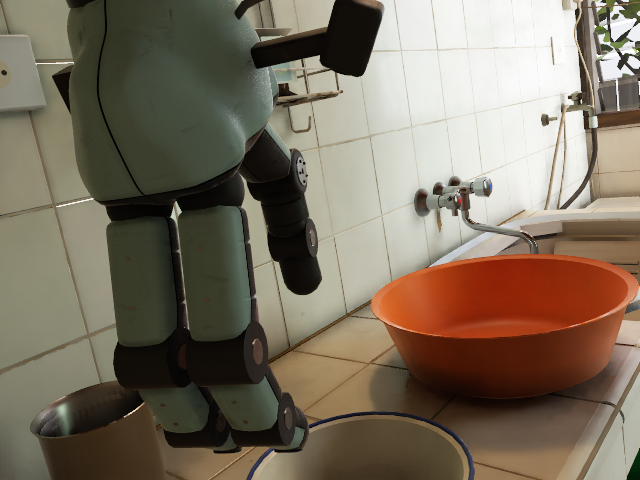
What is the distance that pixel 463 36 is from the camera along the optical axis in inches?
53.04

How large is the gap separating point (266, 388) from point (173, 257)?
6.1 centimetres

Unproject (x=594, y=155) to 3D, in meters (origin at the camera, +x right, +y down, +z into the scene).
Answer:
(0.875, -0.269, 1.843)

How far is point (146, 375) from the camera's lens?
0.213 m

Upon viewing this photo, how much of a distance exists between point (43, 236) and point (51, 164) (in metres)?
0.078

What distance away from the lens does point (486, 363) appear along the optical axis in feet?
1.990

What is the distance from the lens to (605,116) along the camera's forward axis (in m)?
1.996

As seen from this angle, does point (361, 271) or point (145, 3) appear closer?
point (145, 3)

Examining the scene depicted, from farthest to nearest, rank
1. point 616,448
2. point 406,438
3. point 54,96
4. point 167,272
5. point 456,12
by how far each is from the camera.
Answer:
1. point 456,12
2. point 54,96
3. point 616,448
4. point 406,438
5. point 167,272

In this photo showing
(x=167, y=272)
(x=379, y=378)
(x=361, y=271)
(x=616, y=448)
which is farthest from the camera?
(x=361, y=271)

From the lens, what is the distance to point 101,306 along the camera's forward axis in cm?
66.2

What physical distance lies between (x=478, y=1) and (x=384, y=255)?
0.733 meters

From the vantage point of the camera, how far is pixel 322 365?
0.820 m

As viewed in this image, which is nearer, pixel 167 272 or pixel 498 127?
pixel 167 272

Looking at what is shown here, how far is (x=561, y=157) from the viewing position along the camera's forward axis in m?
1.869

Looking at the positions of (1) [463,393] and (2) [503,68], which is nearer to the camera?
(1) [463,393]

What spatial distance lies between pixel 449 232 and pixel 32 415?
0.930 metres

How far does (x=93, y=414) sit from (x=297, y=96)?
440 mm

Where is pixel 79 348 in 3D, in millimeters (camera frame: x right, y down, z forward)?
(-267, 120, 642)

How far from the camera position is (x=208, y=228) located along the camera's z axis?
0.204 meters

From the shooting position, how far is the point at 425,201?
1176mm

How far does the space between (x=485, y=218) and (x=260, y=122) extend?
1.284 meters

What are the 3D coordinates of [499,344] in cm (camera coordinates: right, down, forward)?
(18.3, 10.6, 58.9)
